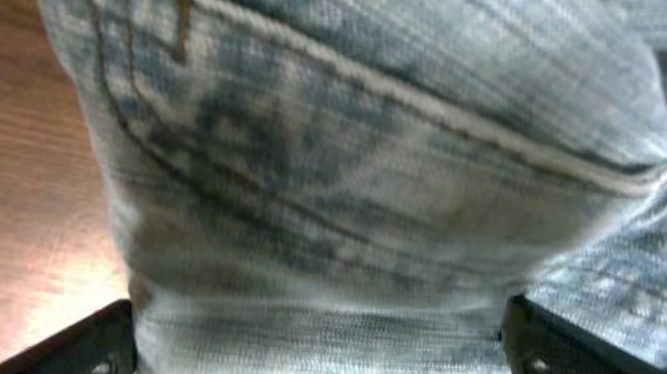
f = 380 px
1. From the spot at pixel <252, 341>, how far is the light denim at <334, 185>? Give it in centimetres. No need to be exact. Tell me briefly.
Around 4 cm.
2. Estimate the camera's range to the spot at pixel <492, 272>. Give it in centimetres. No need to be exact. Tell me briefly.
10 cm, roughly.
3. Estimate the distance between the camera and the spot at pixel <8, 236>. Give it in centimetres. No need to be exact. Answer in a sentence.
It's roughly 10 cm from the lens.
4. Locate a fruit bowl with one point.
This image doesn't seem to have a fruit bowl in it.
